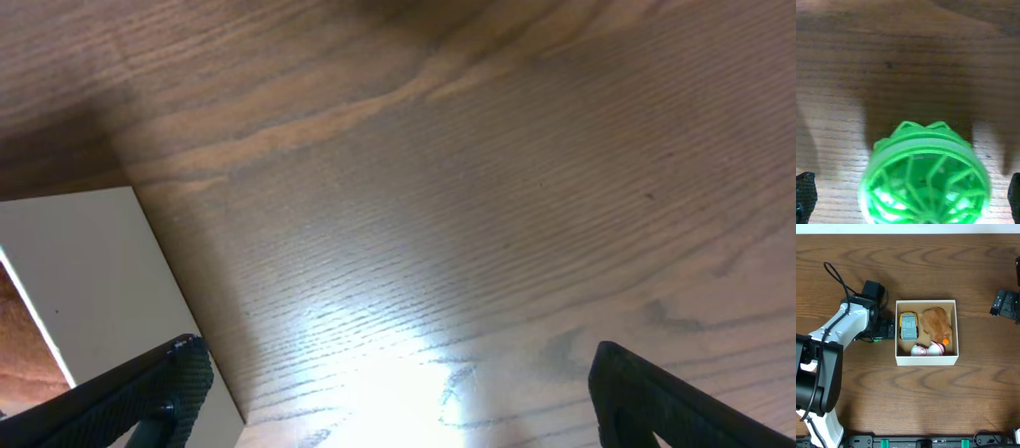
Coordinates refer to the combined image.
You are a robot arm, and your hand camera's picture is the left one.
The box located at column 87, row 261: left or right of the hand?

left

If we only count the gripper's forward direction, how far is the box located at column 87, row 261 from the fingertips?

10.4 cm

